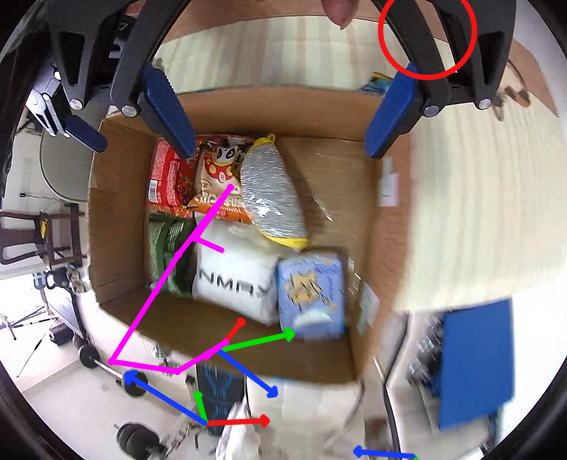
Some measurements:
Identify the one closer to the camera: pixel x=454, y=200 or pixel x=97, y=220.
pixel x=97, y=220
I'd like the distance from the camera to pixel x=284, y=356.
21.1 centimeters
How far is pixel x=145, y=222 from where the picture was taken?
29.2 centimeters
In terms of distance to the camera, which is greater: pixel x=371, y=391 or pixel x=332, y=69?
pixel x=371, y=391
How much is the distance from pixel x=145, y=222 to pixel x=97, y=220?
9.1 centimeters
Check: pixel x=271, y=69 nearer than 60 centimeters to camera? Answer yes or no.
yes
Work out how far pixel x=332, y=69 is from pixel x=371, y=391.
149.8 centimeters
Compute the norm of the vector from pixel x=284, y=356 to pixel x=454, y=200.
30.2 centimeters
